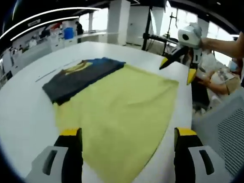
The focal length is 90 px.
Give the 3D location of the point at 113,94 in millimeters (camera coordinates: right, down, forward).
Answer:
(-23, 8, 234)

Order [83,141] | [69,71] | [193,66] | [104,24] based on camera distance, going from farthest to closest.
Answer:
1. [104,24]
2. [69,71]
3. [193,66]
4. [83,141]

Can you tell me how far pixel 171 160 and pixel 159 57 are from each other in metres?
0.61

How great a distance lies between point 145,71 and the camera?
0.35 metres

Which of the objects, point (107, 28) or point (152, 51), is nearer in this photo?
point (152, 51)

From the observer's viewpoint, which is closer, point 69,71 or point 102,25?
point 69,71

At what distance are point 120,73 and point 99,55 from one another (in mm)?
265

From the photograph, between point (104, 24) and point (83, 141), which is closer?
point (83, 141)

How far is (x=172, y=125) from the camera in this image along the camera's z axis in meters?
0.17

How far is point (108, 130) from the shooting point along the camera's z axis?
0.507ft

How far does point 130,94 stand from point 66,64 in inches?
15.07

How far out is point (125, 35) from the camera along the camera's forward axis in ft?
12.87

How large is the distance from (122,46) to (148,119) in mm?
711

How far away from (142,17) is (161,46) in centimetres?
335.6

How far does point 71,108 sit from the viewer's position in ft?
0.61

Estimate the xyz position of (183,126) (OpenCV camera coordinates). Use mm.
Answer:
(141, 83, 160)

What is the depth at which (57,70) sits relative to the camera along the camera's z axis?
341 millimetres

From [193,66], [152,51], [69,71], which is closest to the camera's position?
[193,66]

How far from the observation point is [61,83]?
251 mm

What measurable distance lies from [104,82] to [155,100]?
15.9 centimetres

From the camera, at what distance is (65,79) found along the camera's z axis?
275mm

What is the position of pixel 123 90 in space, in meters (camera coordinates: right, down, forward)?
(0.005, -0.002, 0.248)

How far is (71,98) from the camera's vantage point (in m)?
0.21
